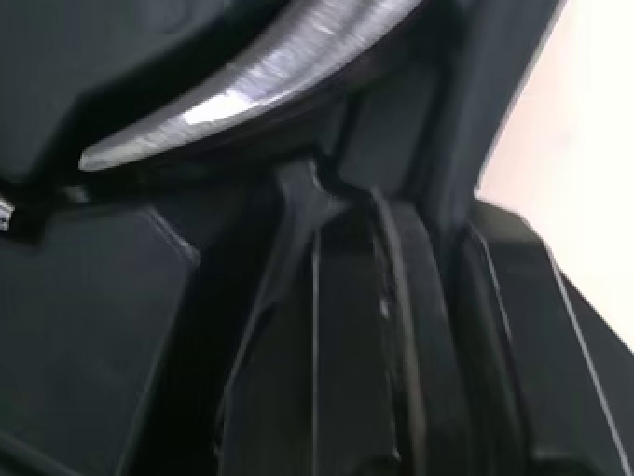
Measured from the camera, the surface at (433, 146) is 3.4 in away.
The z-distance from the camera to the surface at (405, 139) is 3.5 in.
The camera sees the surface at (319, 30) at a depth of 3.2 in.
The surface at (478, 238) appears at a camera distance of 3.1 in.
Measured from the camera, the surface at (204, 168) is 3.6 in away.
Relative to the camera, the surface at (200, 172) sits at a depth of 3.6 in.
Measured point to point, the surface at (478, 238) and the surface at (204, 168) are 1.3 in apart.
